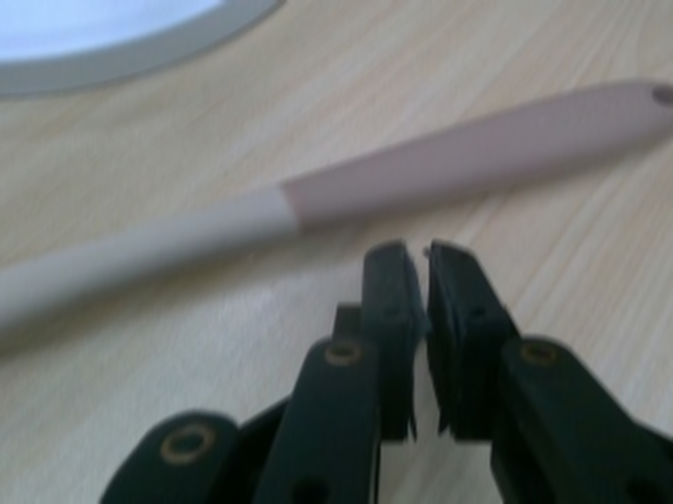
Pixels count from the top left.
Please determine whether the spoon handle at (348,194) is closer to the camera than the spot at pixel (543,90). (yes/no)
Yes
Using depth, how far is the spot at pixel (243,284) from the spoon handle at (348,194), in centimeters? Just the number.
3.6
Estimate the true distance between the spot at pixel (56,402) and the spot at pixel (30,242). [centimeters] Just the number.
4.2
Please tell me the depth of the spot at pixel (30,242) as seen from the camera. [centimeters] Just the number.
12.2
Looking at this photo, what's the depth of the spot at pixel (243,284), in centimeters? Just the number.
12.0
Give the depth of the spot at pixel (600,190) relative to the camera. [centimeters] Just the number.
13.5
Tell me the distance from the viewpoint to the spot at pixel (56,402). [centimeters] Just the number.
10.9
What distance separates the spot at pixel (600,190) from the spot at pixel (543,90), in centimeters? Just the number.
3.9
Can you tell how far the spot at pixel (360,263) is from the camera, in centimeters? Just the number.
12.4
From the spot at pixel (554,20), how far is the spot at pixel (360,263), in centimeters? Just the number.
12.0
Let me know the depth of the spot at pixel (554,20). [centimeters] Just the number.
16.0
